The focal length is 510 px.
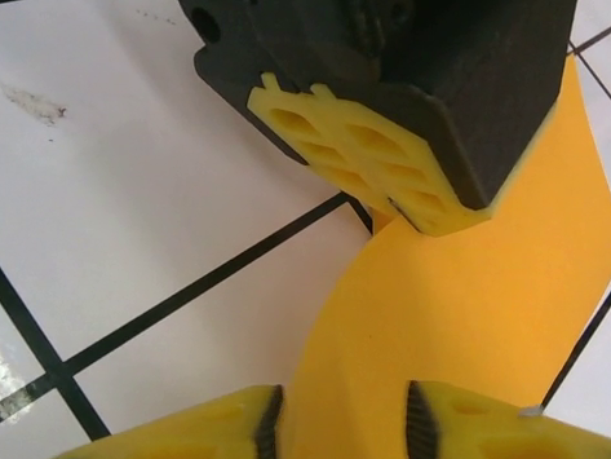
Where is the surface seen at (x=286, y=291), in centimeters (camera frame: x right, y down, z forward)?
(-0.6, 1.8, 15.1)

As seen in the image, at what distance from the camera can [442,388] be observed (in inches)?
3.31

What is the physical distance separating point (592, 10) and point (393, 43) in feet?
1.061

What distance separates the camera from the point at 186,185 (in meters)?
0.150

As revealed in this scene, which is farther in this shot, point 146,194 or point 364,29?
point 146,194

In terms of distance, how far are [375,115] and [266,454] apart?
0.054 m

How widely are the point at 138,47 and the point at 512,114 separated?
0.400 ft

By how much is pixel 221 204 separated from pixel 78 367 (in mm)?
57

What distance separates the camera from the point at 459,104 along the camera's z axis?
6.8cm

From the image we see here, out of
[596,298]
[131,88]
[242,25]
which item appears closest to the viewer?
[242,25]

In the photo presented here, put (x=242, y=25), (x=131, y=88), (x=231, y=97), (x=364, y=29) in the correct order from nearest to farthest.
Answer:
(x=364, y=29) < (x=242, y=25) < (x=231, y=97) < (x=131, y=88)

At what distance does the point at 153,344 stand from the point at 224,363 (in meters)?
0.019

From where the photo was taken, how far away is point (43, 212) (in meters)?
0.131

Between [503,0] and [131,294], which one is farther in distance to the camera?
[131,294]

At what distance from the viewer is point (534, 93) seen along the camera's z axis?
0.290ft

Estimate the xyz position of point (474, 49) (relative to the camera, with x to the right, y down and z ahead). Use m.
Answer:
(0.023, -0.024, 0.067)

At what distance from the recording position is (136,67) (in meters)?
0.158

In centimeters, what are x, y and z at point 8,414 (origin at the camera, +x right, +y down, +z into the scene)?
(-6.4, 4.0, 11.3)

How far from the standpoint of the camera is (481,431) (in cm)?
7.0

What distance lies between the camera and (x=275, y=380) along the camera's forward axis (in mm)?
140

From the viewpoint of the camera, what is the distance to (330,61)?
0.220ft

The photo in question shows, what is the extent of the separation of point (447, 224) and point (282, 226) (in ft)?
0.206

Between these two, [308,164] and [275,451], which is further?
[308,164]
